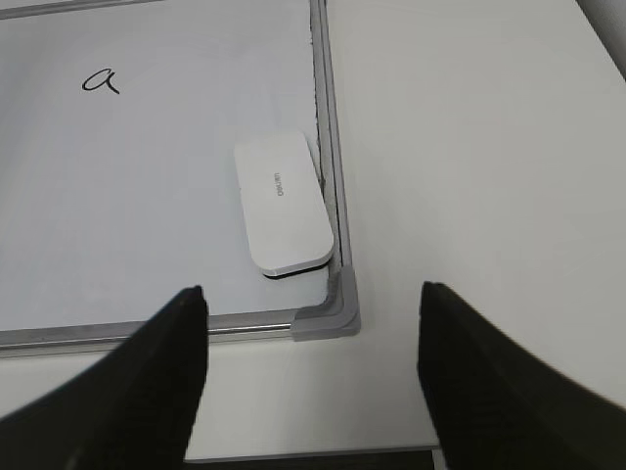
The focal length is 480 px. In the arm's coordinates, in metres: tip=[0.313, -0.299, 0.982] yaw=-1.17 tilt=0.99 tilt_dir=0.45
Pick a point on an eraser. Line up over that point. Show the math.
Eraser: pixel (282, 205)
Going straight down, the gripper lands at: (330, 438)
Gap right in the image ≈ -0.033 m
Gap up in the image ≈ 0.169 m
Image right, in the arm's axes = (cos(yaw), sin(yaw)) = (cos(-1.17), sin(-1.17)) = (0.390, -0.921)
Image up, in the arm's axes = (-sin(yaw), cos(yaw)) = (0.921, 0.390)
Move = gap right × image right + gap up × image up = -0.033 × (0.390, -0.921) + 0.169 × (0.921, 0.390) = (0.143, 0.096) m
New position = tip + move = (0.313, -0.299) + (0.143, 0.096) = (0.456, -0.203) m
Length of the move = √(0.143² + 0.096²) = 0.172 m
Lined up to begin with (within 0.02 m)? 0.172 ≥ 0.02, so no
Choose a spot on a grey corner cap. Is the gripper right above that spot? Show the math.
Grey corner cap: pixel (333, 315)
Going straight down, the gripper lands at: (330, 438)
Gap right in the image ≈ 0.005 m
Gap up in the image ≈ 0.075 m
Image right, in the arm's axes = (cos(yaw), sin(yaw)) = (cos(-1.17), sin(-1.17)) = (0.390, -0.921)
Image up, in the arm's axes = (-sin(yaw), cos(yaw)) = (0.921, 0.390)
Move = gap right × image right + gap up × image up = 0.005 × (0.390, -0.921) + 0.075 × (0.921, 0.390) = (0.071, 0.025) m
New position = tip + move = (0.313, -0.299) + (0.071, 0.025) = (0.384, -0.274) m
Length of the move = √(0.071² + 0.025²) = 0.075 m
Lined up (within 0.02 m)? 0.075 ≥ 0.02, so no
